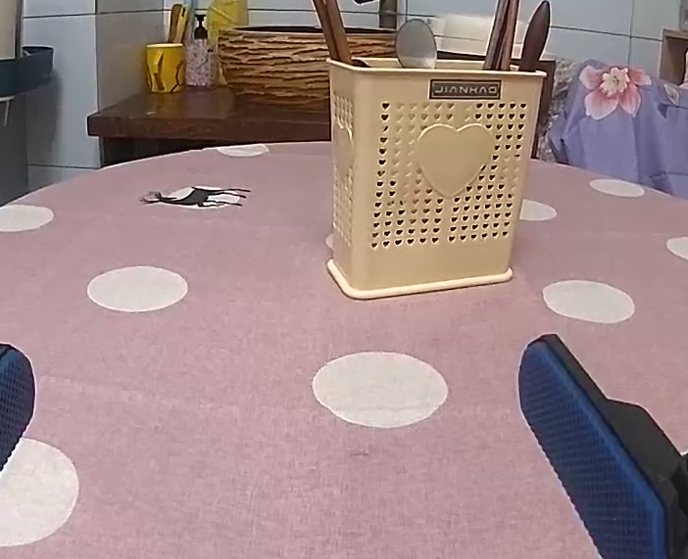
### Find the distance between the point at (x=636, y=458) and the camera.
7.8 cm

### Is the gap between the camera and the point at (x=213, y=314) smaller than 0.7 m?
yes

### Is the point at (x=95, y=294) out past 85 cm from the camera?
no

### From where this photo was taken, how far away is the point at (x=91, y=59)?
96.9 cm

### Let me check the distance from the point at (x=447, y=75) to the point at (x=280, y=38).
66.4 cm

